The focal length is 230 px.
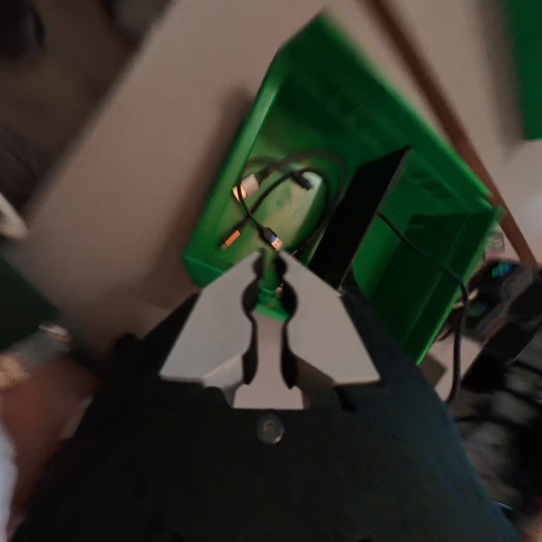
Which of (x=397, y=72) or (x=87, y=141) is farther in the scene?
(x=397, y=72)

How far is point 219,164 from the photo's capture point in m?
0.245

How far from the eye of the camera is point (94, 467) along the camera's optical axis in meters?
0.047

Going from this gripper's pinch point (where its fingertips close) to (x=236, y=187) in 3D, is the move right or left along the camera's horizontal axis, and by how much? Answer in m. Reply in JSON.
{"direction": "left", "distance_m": 0.038}

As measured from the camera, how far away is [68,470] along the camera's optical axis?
4.7 centimetres

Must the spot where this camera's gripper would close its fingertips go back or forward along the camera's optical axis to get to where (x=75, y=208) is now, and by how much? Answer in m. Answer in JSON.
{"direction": "forward", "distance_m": 0.060}

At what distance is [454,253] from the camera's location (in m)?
0.283

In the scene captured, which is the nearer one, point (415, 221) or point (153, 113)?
point (153, 113)

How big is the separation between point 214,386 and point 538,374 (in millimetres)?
2140

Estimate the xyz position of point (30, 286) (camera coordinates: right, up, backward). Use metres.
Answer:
(-0.212, -0.014, -0.200)

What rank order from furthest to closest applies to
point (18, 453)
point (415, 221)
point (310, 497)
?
point (415, 221) → point (18, 453) → point (310, 497)

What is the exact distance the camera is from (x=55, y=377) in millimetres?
193

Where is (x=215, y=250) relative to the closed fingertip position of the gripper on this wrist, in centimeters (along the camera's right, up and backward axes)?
(-6.4, 1.0, -11.2)

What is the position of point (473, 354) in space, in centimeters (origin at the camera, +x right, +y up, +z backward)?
(44.3, -18.3, -49.8)

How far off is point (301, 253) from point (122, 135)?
226 mm

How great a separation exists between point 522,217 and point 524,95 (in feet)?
0.678

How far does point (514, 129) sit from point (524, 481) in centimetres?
195.1

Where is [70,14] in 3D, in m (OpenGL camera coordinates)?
(-0.608, 0.775, -0.688)

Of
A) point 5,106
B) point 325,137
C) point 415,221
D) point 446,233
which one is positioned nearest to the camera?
point 325,137

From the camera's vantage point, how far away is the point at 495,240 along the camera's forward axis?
0.414 metres

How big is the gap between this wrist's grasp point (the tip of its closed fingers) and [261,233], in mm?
126

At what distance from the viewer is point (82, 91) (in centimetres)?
73.5

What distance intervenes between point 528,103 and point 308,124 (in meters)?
0.387

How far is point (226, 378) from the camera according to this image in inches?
2.67

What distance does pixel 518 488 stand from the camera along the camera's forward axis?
1276 mm

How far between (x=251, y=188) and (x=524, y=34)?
1.462 ft

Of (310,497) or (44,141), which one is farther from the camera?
(44,141)
